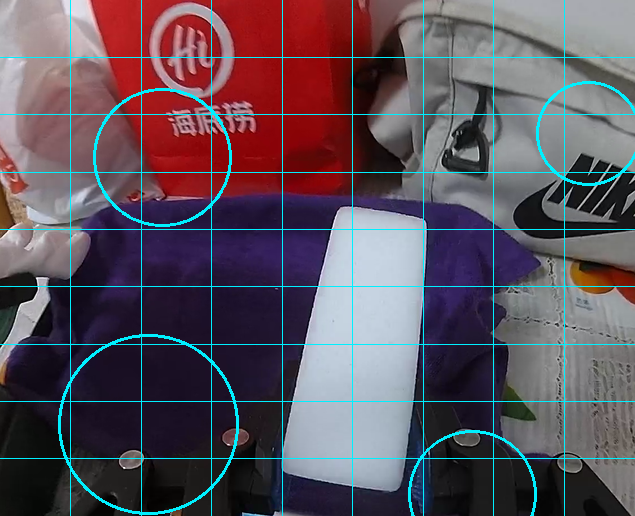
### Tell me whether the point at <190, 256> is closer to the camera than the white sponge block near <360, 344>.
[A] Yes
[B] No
[B]

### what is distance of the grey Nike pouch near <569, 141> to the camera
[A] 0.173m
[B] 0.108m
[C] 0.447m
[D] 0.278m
[A]

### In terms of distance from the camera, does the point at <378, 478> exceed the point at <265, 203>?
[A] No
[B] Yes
[A]

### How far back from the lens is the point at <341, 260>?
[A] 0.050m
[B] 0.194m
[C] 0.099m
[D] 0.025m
[C]

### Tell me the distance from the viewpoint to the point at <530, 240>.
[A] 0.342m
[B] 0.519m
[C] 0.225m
[C]

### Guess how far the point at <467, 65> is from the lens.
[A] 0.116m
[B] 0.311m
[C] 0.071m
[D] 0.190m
[D]

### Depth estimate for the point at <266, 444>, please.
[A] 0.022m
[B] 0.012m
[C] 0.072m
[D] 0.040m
[C]

